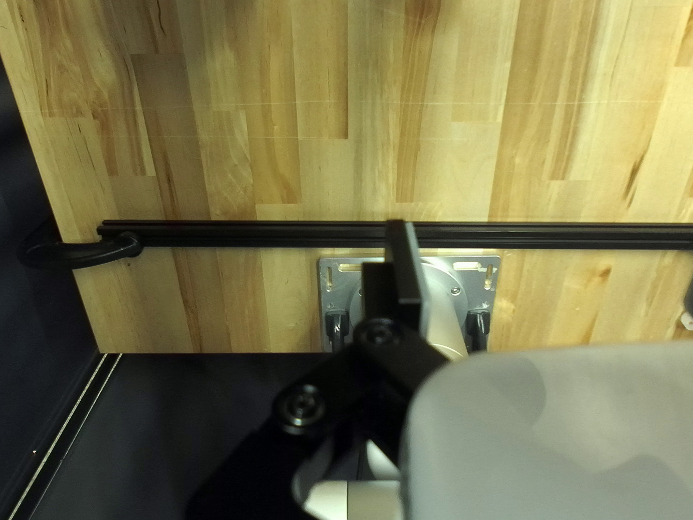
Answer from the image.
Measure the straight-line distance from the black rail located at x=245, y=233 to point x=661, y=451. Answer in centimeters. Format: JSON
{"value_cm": 46.5}
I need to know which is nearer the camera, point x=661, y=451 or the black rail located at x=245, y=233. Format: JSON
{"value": "point x=661, y=451"}
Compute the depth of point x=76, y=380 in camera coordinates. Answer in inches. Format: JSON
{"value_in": 31.6}
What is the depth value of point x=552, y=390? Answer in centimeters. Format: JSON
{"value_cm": 7.2}
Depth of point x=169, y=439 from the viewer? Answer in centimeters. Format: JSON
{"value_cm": 78.4}
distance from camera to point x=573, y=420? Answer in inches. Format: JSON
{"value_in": 2.7}
